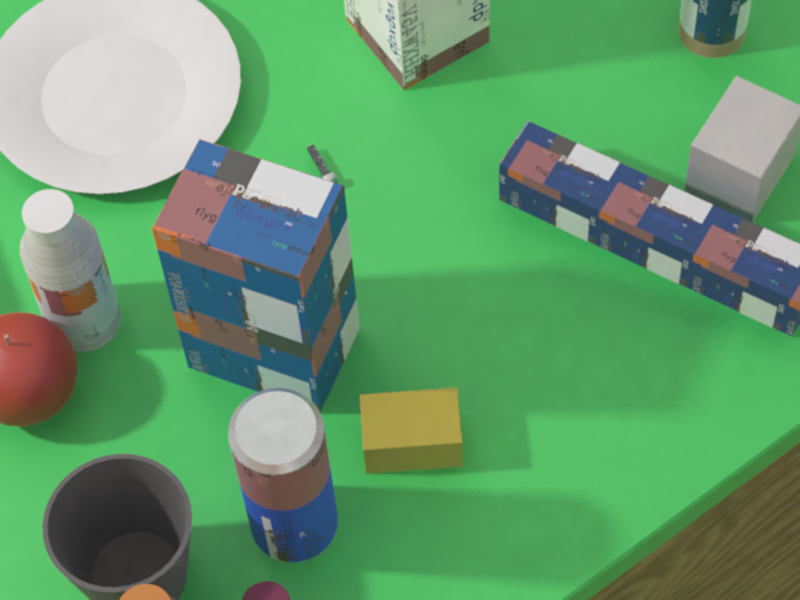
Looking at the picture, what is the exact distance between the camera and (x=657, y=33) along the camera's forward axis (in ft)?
4.847

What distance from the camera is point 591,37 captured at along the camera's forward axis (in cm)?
147.8

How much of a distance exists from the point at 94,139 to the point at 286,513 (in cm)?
34.5

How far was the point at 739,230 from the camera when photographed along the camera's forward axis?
1.346 meters

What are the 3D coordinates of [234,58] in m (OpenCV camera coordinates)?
(-0.112, -0.163, 1.460)

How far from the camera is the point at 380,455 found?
1302 mm

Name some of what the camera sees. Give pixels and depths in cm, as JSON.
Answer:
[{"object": "can", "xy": [284, 474], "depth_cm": 118.4}, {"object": "plate", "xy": [113, 90], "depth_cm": 146.5}]

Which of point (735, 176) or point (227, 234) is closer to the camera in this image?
point (227, 234)

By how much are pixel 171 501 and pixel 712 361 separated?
1.149 feet

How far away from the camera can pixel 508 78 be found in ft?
4.801

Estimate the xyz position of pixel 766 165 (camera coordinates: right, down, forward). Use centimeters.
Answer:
(23.0, -8.4, 135.7)

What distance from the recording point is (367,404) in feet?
4.294

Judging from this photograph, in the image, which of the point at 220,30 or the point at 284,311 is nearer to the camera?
the point at 284,311

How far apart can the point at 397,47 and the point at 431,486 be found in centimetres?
30.0

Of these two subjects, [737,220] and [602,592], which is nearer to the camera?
[737,220]

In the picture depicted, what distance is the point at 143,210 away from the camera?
4.667 feet

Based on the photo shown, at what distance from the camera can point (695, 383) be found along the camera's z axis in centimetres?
134.6

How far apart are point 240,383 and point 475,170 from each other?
0.217 metres
